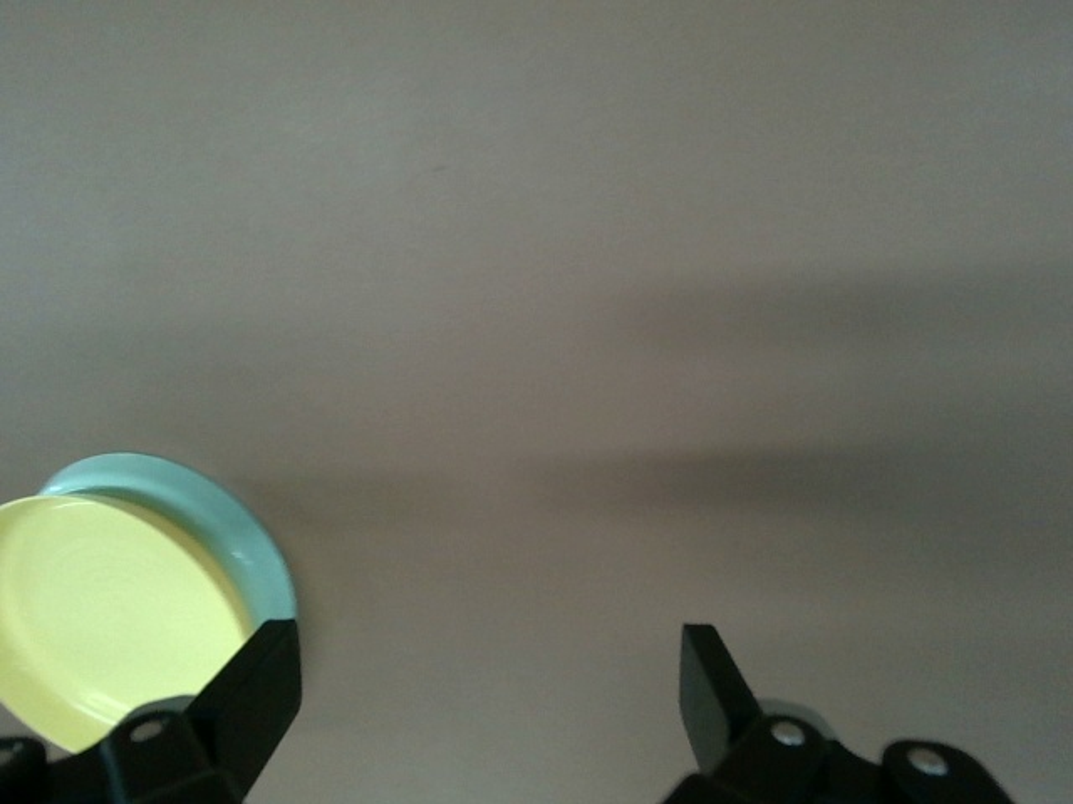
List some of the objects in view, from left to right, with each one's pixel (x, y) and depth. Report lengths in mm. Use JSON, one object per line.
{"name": "yellow plate", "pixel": [109, 610], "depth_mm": 377}
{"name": "light blue plate", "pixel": [243, 548], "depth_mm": 360}

